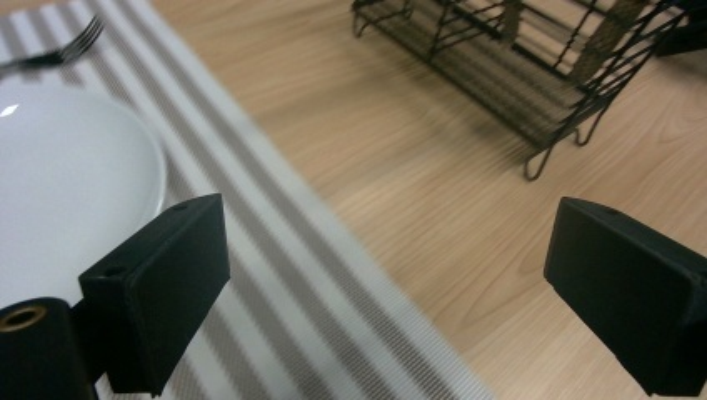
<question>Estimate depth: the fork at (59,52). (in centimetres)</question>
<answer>28.0</answer>
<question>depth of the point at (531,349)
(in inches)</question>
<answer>7.4</answer>
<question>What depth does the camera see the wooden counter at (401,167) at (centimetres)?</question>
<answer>24.9</answer>
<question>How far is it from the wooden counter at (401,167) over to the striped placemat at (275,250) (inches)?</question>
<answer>4.0</answer>
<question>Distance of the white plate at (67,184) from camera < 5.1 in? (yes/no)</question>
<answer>No</answer>
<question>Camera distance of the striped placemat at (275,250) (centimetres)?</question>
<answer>20.6</answer>
